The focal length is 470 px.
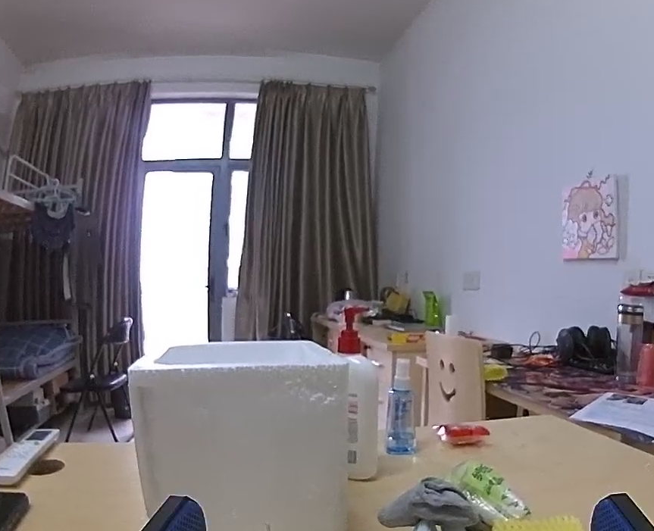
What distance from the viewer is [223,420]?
1.085 ft

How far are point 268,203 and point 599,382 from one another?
3.151 metres

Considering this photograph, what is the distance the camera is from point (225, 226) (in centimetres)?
394.1

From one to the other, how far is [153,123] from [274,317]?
2077mm

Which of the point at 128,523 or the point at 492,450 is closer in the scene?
the point at 128,523

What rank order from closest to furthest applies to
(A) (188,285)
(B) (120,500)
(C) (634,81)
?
(B) (120,500)
(C) (634,81)
(A) (188,285)

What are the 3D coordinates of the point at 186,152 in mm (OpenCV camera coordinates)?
(-1249, -1026, 3929)

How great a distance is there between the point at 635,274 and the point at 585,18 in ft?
3.494

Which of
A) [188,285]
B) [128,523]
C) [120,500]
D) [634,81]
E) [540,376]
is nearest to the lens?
[128,523]

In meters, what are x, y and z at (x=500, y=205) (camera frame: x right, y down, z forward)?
(0.803, -0.305, 2.095)

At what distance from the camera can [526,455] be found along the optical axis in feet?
1.811

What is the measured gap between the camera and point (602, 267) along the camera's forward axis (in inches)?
55.29

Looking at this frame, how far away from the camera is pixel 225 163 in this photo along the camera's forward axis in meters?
3.969

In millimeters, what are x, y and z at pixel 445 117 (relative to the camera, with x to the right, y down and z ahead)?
(698, -945, 2742)

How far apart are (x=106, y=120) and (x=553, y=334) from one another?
146.71 inches

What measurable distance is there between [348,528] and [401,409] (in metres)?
0.230

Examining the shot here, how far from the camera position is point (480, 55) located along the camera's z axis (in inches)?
91.63

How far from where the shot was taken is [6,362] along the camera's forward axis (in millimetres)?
2498

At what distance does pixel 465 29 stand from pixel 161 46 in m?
2.594

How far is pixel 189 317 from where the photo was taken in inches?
151.48

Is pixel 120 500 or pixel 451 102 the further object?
pixel 451 102

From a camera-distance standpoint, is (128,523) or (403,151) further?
(403,151)

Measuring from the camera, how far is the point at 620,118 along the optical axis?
1326 millimetres
